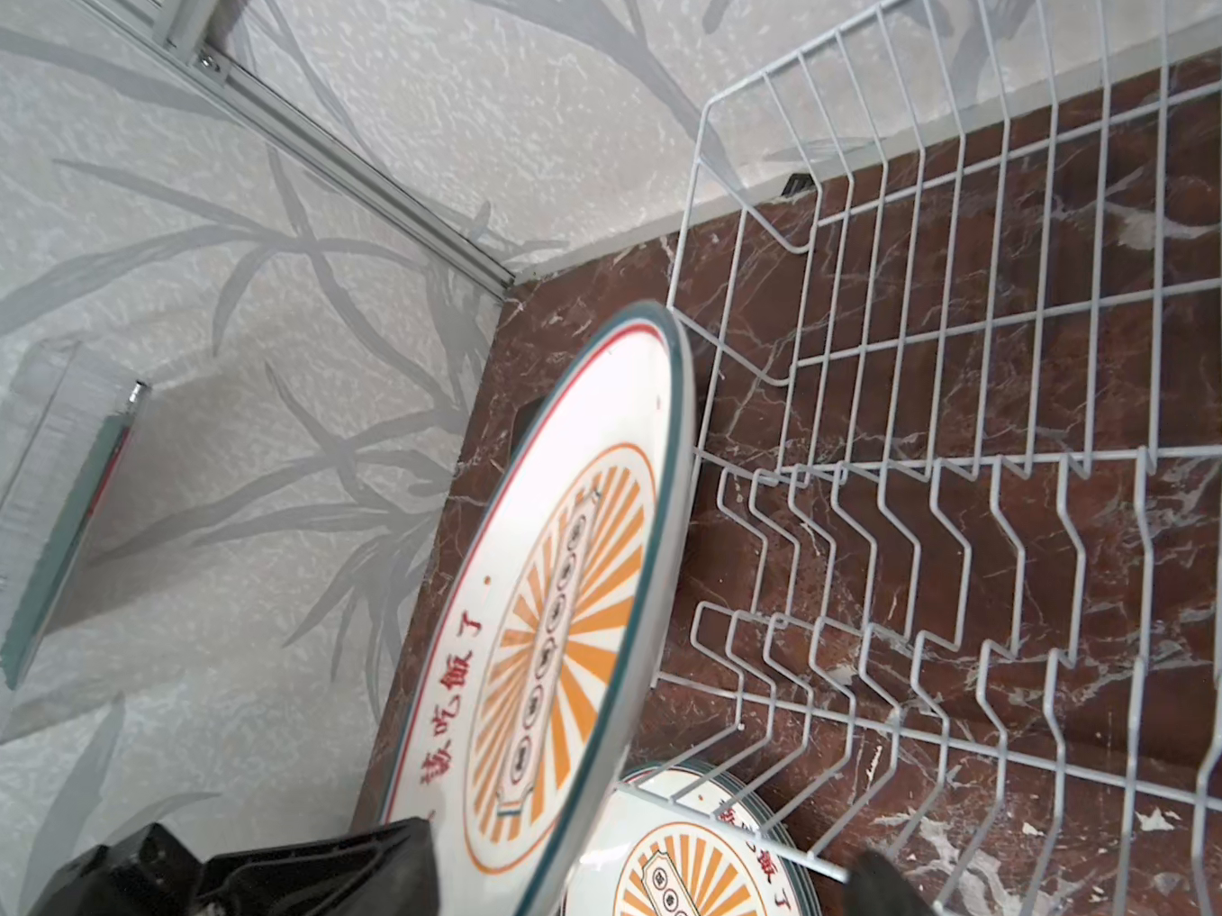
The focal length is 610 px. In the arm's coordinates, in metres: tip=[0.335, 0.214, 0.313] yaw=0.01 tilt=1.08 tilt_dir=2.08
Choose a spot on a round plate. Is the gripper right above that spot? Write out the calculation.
Round plate: pixel (544, 649)
Spot straight below the gripper: (1030, 836)
Gap right in the image ~ -0.071 m
Gap up in the image ~ 0.054 m
Image right, in the arm's axes = (cos(yaw), sin(yaw)) = (cos(0.01), sin(0.01)) = (1.000, 0.010)
Image up, in the arm's axes = (-sin(yaw), cos(yaw)) = (-0.010, 1.000)
Move = gap right * image right + gap up * image up = -0.071 * (1.000, 0.010) + 0.054 * (-0.010, 1.000) = (-0.072, 0.053) m
New position = tip + move = (0.335, 0.214) + (-0.072, 0.053) = (0.263, 0.267) m
Length of the move = sqrt((-0.072)**2 + 0.053**2) = 0.089 m
Lined up (within 0.02 m)? 0.089 >= 0.02, so no
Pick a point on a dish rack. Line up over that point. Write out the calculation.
Dish rack: pixel (1061, 360)
Spot straight below the gripper: (1030, 836)
Gap right in the image ~ 0.072 m
Gap up in the image ~ 0.233 m
Image right, in the arm's axes = (cos(yaw), sin(yaw)) = (cos(0.01), sin(0.01)) = (1.000, 0.010)
Image up, in the arm's axes = (-sin(yaw), cos(yaw)) = (-0.010, 1.000)
Move = gap right * image right + gap up * image up = 0.072 * (1.000, 0.010) + 0.233 * (-0.010, 1.000) = (0.070, 0.234) m
New position = tip + move = (0.335, 0.214) + (0.070, 0.234) = (0.405, 0.448) m
Length of the move = sqrt(0.070**2 + 0.234**2) = 0.244 m
Lined up to begin with (within 0.02 m)? 0.244 >= 0.02, so no
